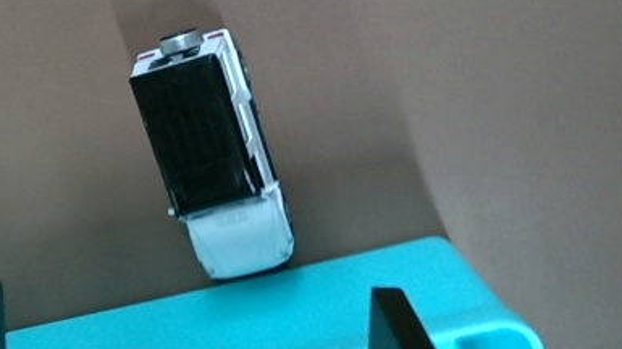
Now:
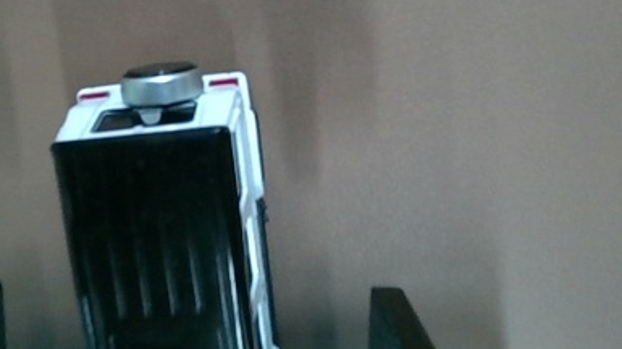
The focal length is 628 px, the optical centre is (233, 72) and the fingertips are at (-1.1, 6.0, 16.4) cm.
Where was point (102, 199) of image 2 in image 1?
[161, 104]
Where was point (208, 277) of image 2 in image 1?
[220, 135]
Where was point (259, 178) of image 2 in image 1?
[245, 86]
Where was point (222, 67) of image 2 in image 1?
[217, 27]
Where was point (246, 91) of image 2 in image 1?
[229, 39]
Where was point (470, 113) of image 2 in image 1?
[373, 37]
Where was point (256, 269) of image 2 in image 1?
[250, 133]
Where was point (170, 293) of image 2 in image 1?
[203, 146]
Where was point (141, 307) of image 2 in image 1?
[190, 155]
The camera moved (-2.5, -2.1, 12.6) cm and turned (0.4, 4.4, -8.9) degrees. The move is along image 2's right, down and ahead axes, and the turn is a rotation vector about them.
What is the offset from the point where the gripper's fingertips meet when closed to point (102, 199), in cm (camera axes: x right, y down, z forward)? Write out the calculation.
Same point in image 1: (161, 104)
Lens distortion: small
Corrected for the turn = (161, 104) rotated by (-0.4, -4.4, 8.9) degrees = (107, 93)
Parallax in y = 93 - 199 = -106 px
Pixels from centre = 93 - 72 = 21 px
Depth = (focal length × move down - pixels from centre × move ahead) / parallax = (628 × (-2.1) - 21 × 12.6) / (-106) = (-1318.8 - 264.6) / (-106) = -1583.4 / (-106) = 14.9 cm
Right of the camera = (x - centre x) × depth / focal length = (102 - 233) × 14.9 / 628 = -3.1 cm
Down from the camera = (y - centre y) × depth / focal length = (199 - 72) × 14.9 / 628 = 3.0 cm
Offset = (right, down, depth) - fingertips = (-3.1, 3.0, 14.9) - (-1.1, 6.0, 16.4) = (-2.0, -3.0, -1.5) cm
Between the fingers? no
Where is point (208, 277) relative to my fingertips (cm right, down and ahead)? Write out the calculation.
Same point in image 1: (220, 135)
Lens distortion: small
Corrected for the turn = (220, 135) rotated by (-0.4, -4.4, 8.9) degrees = (162, 133)
Parallax in y = 133 - 277 = -144 px
Pixels from centre = 133 - 72 = 61 px
Depth = (focal length × move down - pixels from centre × move ahead) / parallax = (628 × (-2.1) - 61 × 12.6) / (-144) = (-1318.8 - 768.6) / (-144) = -2087.4 / (-144) = 14.5 cm
Right of the camera = (x - centre x) × depth / focal length = (208 - 233) × 14.5 / 628 = -0.6 cm
Down from the camera = (y - centre y) × depth / focal length = (277 - 72) × 14.5 / 628 = 4.7 cm
Offset = (right, down, depth) - fingertips = (-0.6, 4.7, 14.5) - (-1.1, 6.0, 16.4) = (0.5, -1.3, -1.9) cm
Between the fingers? maybe
